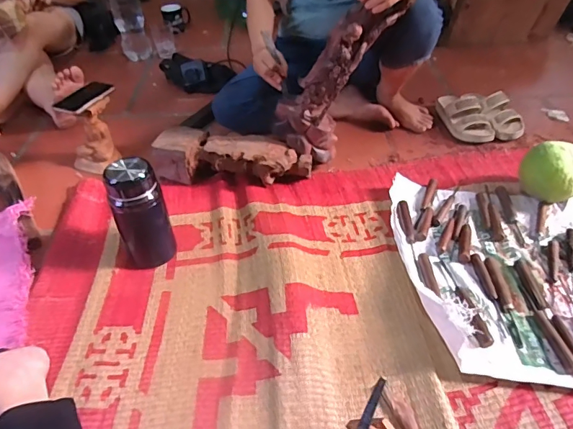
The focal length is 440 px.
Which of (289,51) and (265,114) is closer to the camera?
(265,114)

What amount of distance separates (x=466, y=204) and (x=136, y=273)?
71.6cm

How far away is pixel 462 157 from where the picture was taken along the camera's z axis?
3.675ft

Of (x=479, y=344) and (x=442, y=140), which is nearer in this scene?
(x=479, y=344)

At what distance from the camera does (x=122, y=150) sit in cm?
121.2

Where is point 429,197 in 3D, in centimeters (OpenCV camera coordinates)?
(32.6, -3.9, 100.6)

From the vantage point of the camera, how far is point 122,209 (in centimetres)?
80.6

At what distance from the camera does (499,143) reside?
116.2 centimetres

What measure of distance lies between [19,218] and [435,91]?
118.8 cm

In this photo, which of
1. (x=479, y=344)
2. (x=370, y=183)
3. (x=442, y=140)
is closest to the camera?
(x=479, y=344)

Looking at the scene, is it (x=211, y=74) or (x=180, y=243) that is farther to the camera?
(x=211, y=74)

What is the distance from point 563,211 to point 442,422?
571 millimetres

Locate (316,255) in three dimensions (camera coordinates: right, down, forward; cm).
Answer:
(6.0, 8.2, 88.0)

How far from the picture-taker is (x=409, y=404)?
667mm

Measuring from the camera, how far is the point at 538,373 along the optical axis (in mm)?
689

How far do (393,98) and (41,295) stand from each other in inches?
38.86

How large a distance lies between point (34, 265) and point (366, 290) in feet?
2.163

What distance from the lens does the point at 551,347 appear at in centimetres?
71.1

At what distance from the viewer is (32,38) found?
4.544ft

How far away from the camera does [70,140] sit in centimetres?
126.9

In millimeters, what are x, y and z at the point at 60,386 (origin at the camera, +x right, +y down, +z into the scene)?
(-360, 274, 712)

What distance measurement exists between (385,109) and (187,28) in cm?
99.3

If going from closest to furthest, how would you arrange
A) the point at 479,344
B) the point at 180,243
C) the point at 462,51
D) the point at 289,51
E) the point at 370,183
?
the point at 479,344, the point at 180,243, the point at 370,183, the point at 289,51, the point at 462,51
